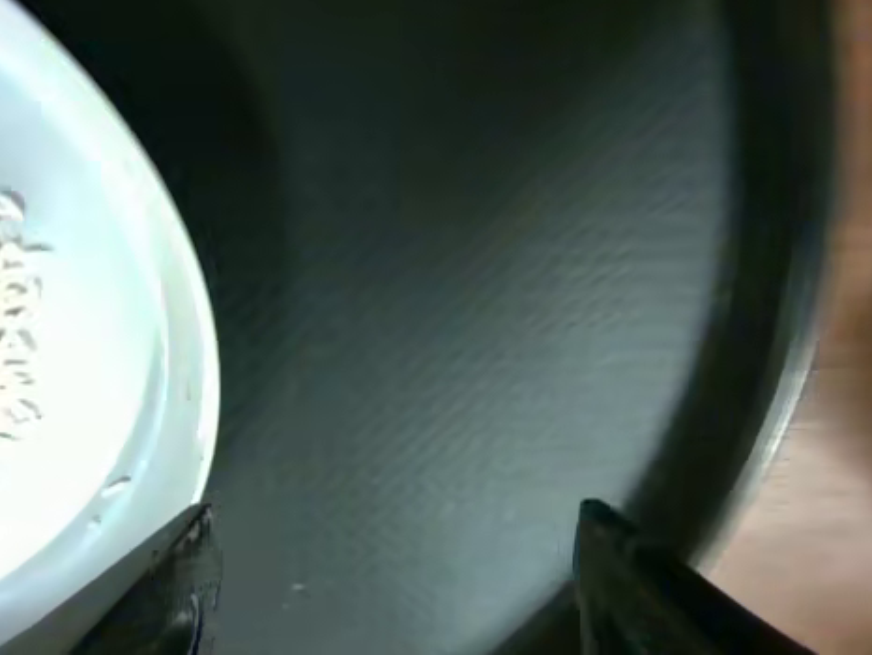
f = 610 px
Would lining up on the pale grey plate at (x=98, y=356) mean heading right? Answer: no
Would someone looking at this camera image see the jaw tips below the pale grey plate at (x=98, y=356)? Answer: Yes.
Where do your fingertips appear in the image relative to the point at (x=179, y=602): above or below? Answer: In the image, the fingertips are above the point at (x=179, y=602).
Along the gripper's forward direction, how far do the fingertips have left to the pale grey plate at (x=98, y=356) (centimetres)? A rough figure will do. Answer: I'd say 6 cm.
